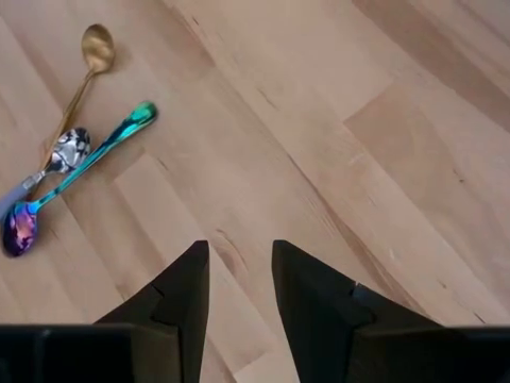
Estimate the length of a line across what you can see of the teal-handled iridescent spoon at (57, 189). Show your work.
Real size ≈ 18.6 cm
Edge pixels: (3, 246), (142, 102)
Apparent size = √((142 − 3)² + (246 − 102)²) = 200 px
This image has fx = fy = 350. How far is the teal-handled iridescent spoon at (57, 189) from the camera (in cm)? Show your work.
Depth = focal length × real size ÷ apparent size = 350 × 18.6 ÷ 200 = 32.6 cm
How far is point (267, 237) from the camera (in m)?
0.267
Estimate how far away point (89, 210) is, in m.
0.310
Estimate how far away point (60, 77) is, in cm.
33.1
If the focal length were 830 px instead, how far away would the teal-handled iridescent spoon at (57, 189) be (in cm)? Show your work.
Depth = focal length × real size ÷ apparent size = 830 × 18.6 ÷ 200 = 77.2 cm
